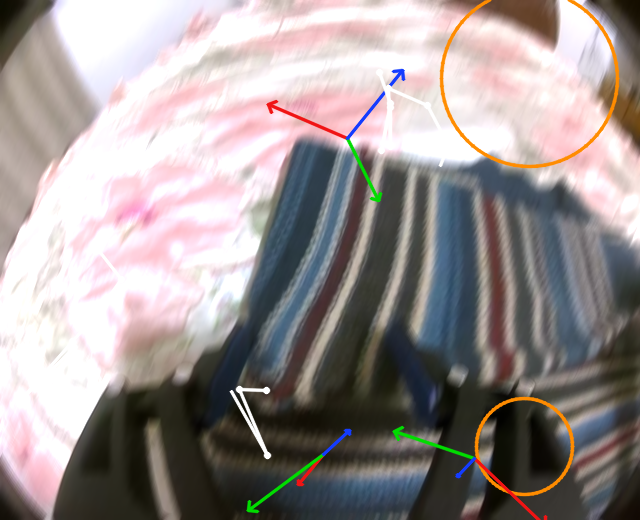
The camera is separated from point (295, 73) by 29cm.
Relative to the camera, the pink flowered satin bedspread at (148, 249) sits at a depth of 16cm.
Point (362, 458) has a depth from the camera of 9cm.
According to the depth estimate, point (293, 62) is 31cm from the camera.
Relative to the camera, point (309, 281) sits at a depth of 14cm.
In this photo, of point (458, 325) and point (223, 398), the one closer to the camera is point (223, 398).
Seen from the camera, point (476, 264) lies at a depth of 14cm.
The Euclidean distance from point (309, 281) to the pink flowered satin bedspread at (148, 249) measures 13cm.
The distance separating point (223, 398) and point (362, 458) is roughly 8cm.
